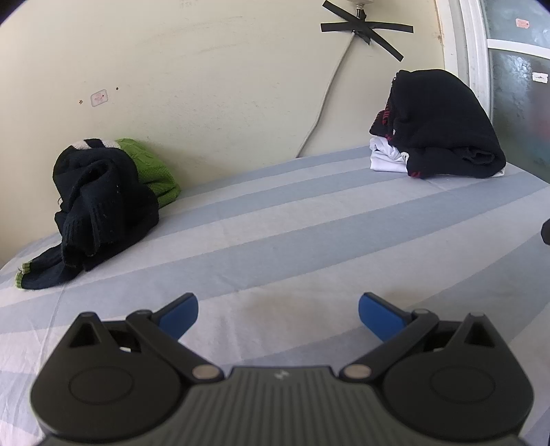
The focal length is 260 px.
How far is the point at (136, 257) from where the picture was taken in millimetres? 255
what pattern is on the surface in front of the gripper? It has wide alternating grey and whitish stripes.
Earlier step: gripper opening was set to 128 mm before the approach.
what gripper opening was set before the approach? 128 mm
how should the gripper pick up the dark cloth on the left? Pinch a loose fold of the fabric and lift slowly so the green piece next to it doesn't get dragged along.
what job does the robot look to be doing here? It looks like it's sorting or folding laundry, with clothes in piles on either side.
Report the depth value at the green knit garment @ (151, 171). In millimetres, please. 365
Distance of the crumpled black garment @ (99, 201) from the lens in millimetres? 249
